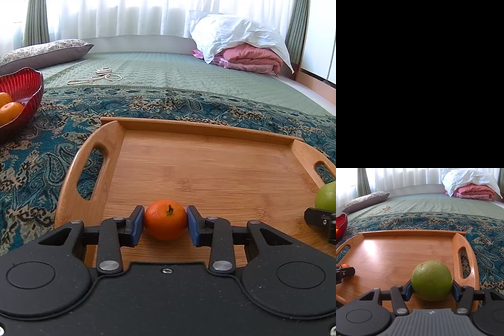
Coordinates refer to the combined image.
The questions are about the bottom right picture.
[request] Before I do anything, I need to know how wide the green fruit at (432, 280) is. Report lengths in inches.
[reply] I'd say 1.8 inches.
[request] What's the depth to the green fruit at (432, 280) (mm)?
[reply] The depth is 103 millimetres.
